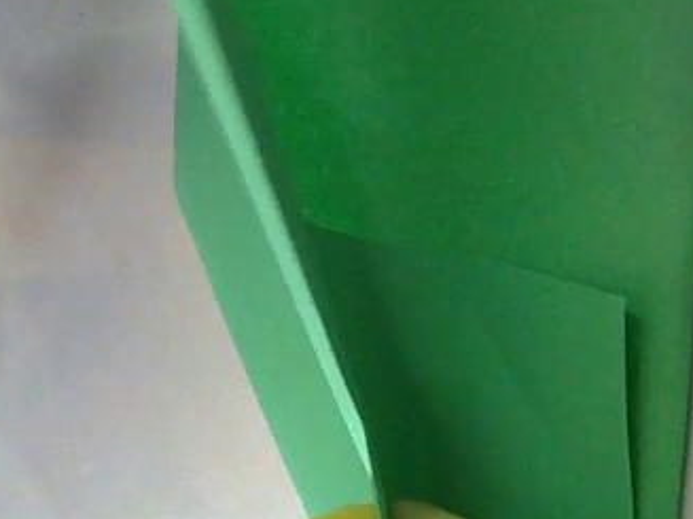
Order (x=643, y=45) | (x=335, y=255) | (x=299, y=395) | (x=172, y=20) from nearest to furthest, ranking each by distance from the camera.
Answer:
(x=643, y=45)
(x=335, y=255)
(x=299, y=395)
(x=172, y=20)

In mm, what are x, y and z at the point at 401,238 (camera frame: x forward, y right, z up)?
(94, 6, 2)

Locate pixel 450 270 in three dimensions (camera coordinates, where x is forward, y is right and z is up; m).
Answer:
(0.090, 0.011, -0.001)

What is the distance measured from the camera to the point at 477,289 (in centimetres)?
8.8

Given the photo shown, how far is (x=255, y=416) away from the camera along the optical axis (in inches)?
5.25

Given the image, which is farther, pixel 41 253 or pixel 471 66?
pixel 41 253

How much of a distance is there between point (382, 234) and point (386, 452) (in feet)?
0.084

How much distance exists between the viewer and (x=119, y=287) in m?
0.168

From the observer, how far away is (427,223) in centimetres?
9.1

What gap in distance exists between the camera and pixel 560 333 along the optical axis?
0.082m

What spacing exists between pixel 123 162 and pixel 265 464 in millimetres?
68

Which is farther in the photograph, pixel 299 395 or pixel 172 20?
pixel 172 20

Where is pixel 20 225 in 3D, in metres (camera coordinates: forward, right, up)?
(0.208, -0.080, 0.008)

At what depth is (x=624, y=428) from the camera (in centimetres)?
7.8

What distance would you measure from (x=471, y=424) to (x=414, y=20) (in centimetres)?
4.4

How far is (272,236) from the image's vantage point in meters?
0.104

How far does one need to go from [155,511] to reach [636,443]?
0.355 feet

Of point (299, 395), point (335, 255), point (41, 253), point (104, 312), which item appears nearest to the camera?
point (335, 255)

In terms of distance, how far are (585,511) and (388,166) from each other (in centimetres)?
4.2

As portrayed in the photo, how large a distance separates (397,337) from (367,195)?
1.7 cm

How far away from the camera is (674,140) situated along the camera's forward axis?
0.244ft

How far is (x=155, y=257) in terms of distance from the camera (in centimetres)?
15.6

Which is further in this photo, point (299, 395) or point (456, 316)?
point (299, 395)
